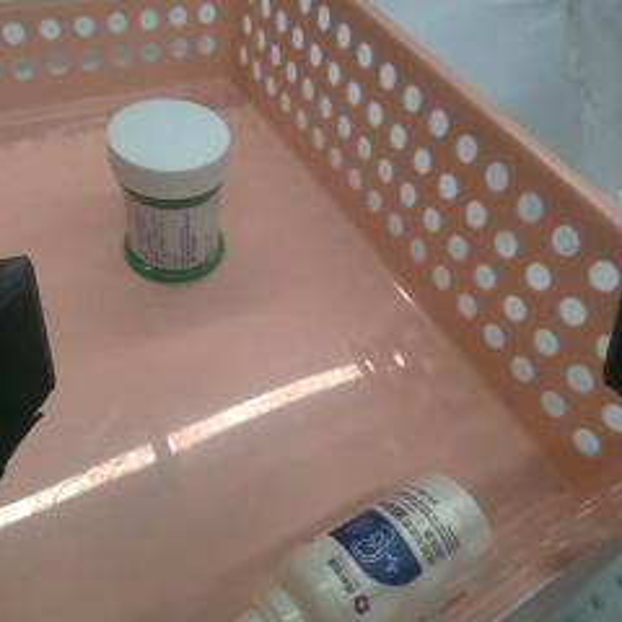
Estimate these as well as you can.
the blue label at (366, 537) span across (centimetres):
1.2
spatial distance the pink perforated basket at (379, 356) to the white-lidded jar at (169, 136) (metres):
0.107
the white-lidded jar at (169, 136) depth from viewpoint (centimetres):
18.5
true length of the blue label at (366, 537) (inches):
0.8
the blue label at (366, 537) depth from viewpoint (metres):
0.140
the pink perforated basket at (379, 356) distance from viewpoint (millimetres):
211
